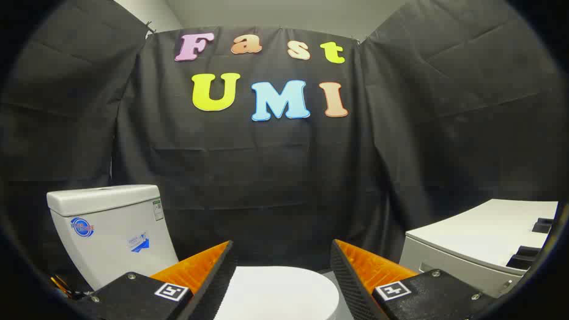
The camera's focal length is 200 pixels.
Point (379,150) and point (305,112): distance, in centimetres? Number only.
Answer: 56
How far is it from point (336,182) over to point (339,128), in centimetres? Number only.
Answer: 42
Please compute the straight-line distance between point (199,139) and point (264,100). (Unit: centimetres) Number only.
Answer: 51
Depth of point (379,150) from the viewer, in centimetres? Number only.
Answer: 115
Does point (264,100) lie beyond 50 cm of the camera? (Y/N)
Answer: Y
